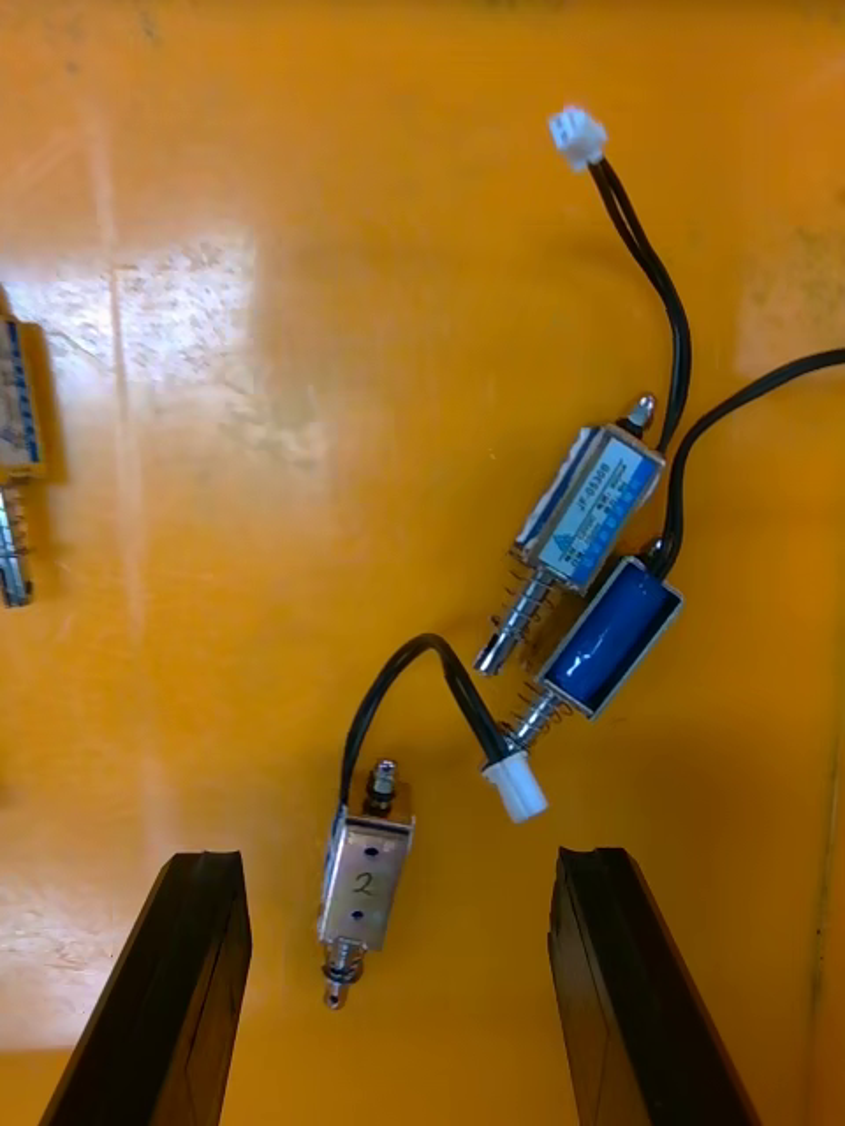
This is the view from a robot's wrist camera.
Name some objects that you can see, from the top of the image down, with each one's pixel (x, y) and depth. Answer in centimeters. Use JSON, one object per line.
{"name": "small metal solenoid", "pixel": [609, 472], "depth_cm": 12.4}
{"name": "small metal solenoid", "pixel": [370, 843], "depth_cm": 13.3}

